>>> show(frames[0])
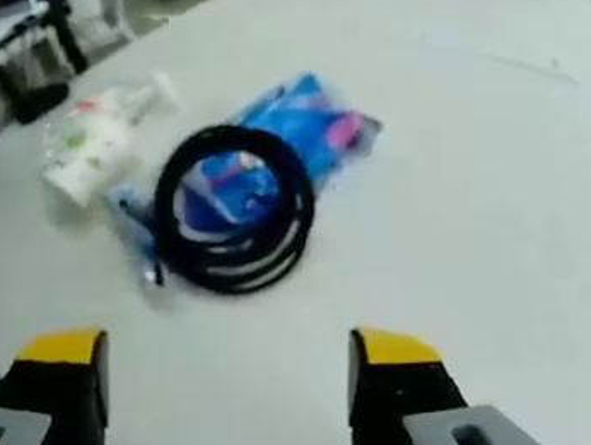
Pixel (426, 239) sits 0.235 m from the camera.
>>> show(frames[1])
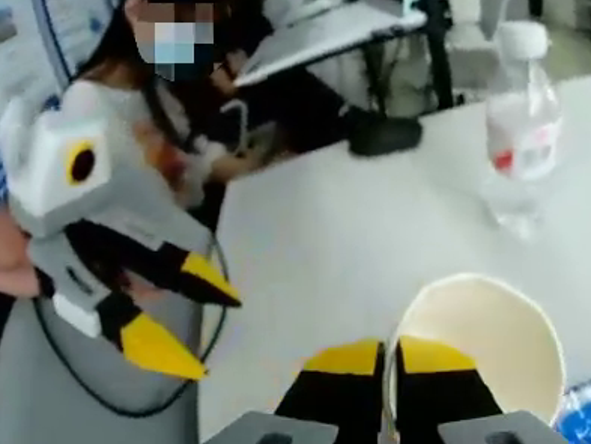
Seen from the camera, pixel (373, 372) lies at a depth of 0.081 m.
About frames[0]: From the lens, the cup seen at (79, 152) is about 0.254 m away.
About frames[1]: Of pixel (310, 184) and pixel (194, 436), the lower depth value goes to pixel (194, 436).
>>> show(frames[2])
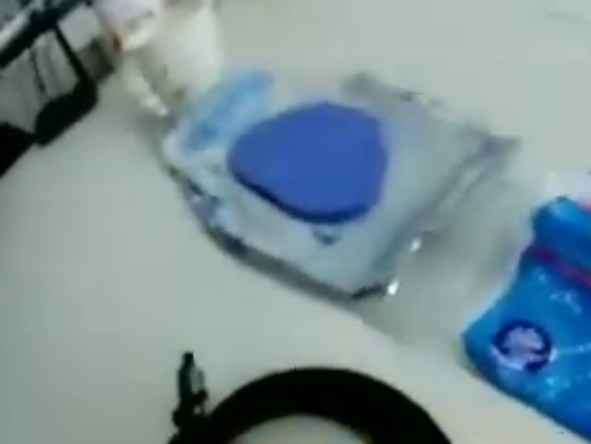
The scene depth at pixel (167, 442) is 0.165 m.
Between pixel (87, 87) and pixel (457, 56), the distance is 0.425 m.
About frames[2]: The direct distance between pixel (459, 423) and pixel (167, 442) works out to 0.117 m.
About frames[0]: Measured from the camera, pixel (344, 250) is 0.236 m away.
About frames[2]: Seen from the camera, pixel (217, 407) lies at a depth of 0.152 m.
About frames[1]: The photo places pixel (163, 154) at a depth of 0.564 m.
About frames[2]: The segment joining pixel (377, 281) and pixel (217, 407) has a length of 0.075 m.
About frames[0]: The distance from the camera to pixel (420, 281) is 0.215 m.
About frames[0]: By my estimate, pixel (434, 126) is 0.308 m from the camera.
